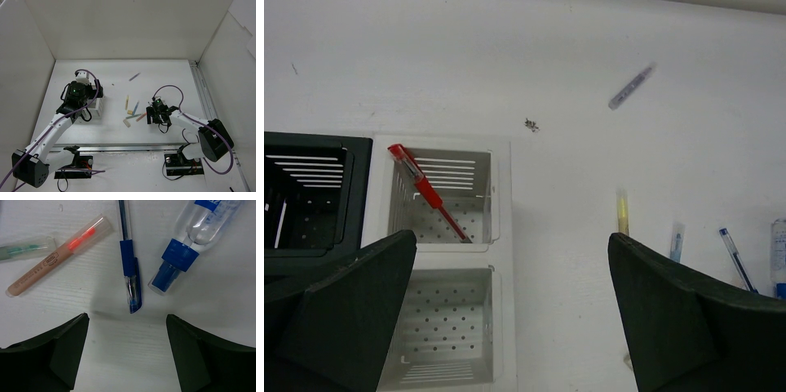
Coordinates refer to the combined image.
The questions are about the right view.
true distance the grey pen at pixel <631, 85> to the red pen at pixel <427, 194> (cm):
35.4
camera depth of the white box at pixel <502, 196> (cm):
24.5
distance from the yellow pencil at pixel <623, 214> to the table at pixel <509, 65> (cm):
25.6
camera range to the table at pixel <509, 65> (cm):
44.4
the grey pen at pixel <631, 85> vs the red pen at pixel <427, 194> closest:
red pen
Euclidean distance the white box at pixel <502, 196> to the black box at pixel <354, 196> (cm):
10.7
